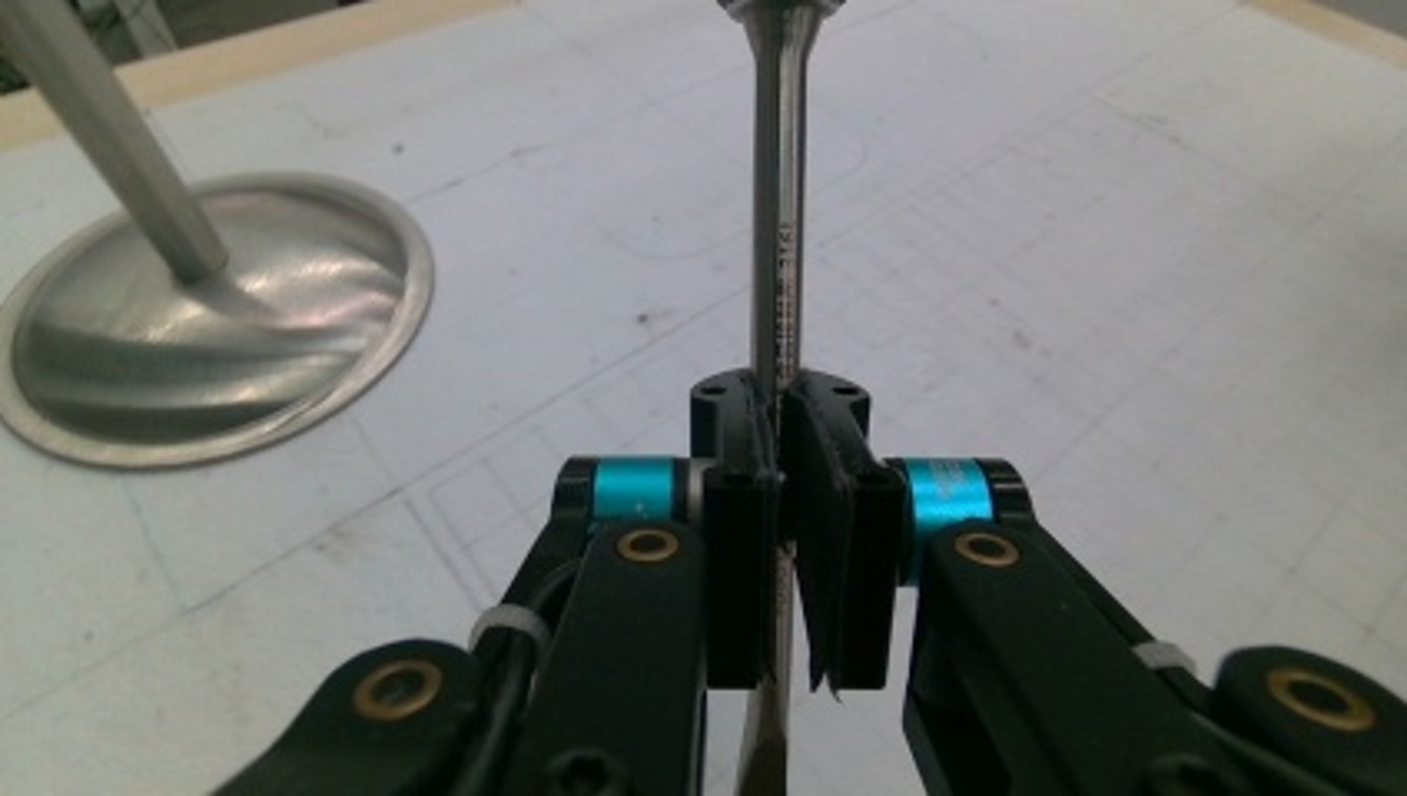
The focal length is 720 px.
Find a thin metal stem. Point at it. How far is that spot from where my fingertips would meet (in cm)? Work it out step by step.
Where the fingertips would meet: at (765, 445), depth ≈ 11.4 cm
Thin metal stem: at (51, 48), depth ≈ 19.0 cm
Ahead = object depth - fingertip depth = 19.0 - 11.4 = 7.6 cm
Right of the fingertips ≈ -18.3 cm
Down from the fingertips ≈ -10.0 cm
Total distance = √(ahead² + right² + down²) = √(7.6² + (-18.3)² + (-10.0)²) = 22.2 cm
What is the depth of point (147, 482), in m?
0.225
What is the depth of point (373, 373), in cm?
25.2
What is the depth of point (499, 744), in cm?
5.4
